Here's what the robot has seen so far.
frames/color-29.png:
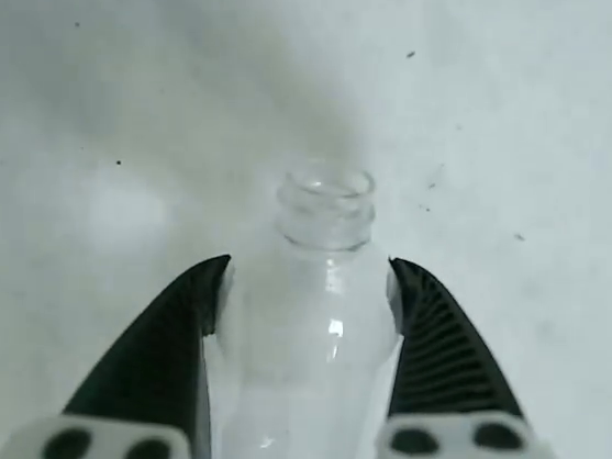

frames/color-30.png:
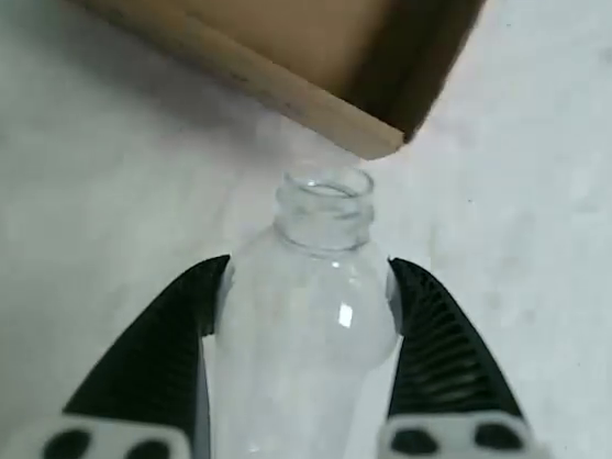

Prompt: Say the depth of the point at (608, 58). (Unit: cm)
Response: 22.0 centimeters

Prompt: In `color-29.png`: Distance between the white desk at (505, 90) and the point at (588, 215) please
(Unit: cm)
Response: 4.7 centimeters

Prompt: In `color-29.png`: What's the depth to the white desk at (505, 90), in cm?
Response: 13.0 centimeters

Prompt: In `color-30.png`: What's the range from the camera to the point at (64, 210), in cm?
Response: 20.0 centimeters

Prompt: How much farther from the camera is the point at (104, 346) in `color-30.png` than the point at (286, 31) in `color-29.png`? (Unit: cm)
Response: 7.7 centimeters

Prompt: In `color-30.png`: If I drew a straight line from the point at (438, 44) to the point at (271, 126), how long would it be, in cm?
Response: 7.3 centimeters

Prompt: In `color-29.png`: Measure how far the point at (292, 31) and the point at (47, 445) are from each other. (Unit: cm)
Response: 10.2 centimeters

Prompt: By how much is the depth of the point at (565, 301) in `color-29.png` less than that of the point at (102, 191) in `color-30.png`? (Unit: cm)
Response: 4.4 centimeters

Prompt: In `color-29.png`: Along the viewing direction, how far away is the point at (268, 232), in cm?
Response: 14.9 centimeters

